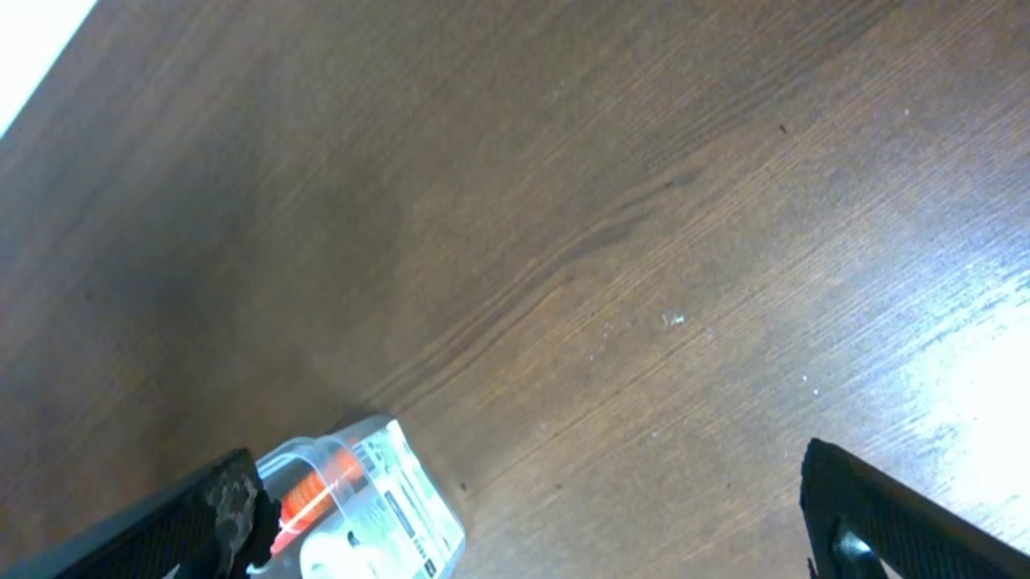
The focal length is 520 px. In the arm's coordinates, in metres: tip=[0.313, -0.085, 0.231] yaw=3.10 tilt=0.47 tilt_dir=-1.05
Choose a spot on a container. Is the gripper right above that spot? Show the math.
Container: pixel (370, 525)
Going straight down, the gripper lands at: (612, 330)
Offset right in the image ~ -0.124 m
Offset up in the image ~ -0.103 m
Image right, in the arm's axes = (cos(yaw), sin(yaw)) = (cos(3.10), sin(3.10)) = (-0.999, 0.042)
Image up, in the arm's axes = (-sin(yaw), cos(yaw)) = (-0.042, -0.999)
Move = offset right * image right + offset up * image up = -0.124 * (-0.999, 0.042) + (-0.103) * (-0.042, -0.999) = (0.128, 0.098) m
New position = tip + move = (0.313, -0.085) + (0.128, 0.098) = (0.441, 0.013) m
Distance to move = sqrt(0.128**2 + 0.098**2) = 0.161 m
Lined up (within 0.02 m)? 0.161 >= 0.02, so no
